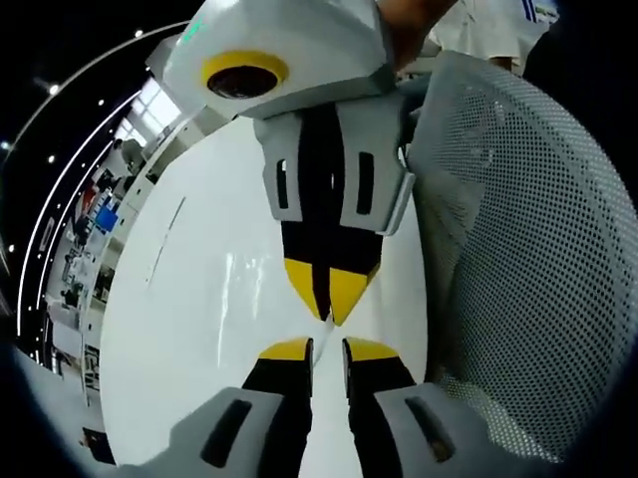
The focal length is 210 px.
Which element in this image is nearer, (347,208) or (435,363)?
(347,208)

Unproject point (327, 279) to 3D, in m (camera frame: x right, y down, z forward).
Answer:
(0.002, 0.024, 0.126)

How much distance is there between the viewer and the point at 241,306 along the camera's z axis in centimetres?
24.8

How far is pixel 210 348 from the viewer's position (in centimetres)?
23.2

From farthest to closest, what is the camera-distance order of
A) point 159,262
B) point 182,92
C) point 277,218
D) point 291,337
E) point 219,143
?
point 182,92
point 219,143
point 159,262
point 291,337
point 277,218

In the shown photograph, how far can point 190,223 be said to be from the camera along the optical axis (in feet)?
1.365

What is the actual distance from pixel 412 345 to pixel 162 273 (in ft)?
1.627

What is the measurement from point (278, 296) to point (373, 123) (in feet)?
0.686

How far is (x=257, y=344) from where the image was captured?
213 mm

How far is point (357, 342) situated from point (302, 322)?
126 mm

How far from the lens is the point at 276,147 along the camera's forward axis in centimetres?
10.4

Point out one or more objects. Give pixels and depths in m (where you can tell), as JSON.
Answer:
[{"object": "mesh chair", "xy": [518, 249]}, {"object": "white worktop", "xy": [199, 299], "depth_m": 0.284}]

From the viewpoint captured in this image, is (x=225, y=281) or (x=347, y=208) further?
(x=225, y=281)

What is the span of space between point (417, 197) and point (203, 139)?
3.329 ft

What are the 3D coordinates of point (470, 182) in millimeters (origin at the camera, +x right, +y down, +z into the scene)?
(127, -50, 148)

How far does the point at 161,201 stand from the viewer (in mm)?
637

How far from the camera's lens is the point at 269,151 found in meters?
0.107

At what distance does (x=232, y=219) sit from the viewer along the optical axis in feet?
1.140
